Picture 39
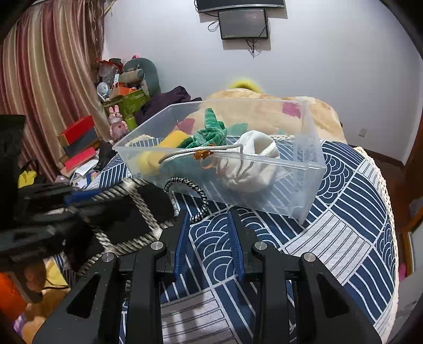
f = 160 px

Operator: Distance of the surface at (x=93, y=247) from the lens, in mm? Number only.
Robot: 92
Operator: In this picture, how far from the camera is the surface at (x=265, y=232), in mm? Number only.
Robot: 147
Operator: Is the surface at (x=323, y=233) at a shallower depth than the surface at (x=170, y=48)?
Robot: yes
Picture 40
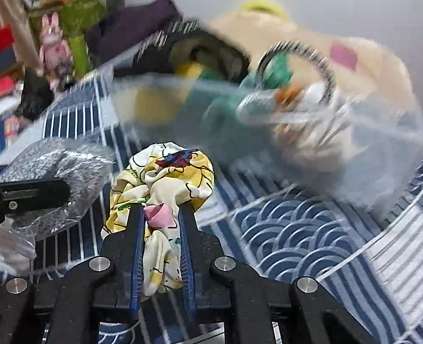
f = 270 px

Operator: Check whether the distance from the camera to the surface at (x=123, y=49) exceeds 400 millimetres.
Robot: yes
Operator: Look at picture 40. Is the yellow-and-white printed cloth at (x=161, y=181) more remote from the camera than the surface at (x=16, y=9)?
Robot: no
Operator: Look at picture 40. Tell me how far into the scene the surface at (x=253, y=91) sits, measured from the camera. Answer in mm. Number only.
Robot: 157
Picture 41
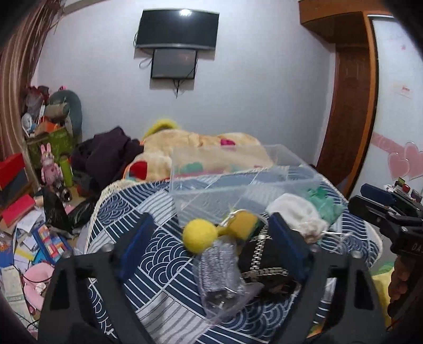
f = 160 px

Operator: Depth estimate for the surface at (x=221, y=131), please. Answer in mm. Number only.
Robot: 1654
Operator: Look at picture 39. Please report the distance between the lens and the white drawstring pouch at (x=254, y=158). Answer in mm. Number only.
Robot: 121
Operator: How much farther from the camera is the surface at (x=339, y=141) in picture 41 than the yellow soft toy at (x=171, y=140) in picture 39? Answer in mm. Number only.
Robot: 1463
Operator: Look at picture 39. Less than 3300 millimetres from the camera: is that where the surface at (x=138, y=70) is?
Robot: yes
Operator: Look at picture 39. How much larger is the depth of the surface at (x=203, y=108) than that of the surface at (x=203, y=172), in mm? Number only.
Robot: 121
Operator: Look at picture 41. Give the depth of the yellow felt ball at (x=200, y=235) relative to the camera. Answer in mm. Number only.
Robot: 191
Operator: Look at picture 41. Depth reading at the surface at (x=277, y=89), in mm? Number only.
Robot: 1555
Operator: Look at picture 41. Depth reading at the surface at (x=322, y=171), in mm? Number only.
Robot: 2027
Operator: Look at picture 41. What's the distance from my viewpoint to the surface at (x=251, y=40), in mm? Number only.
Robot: 1233
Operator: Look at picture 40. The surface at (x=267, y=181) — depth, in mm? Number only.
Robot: 204
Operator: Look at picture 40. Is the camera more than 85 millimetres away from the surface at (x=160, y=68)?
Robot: yes
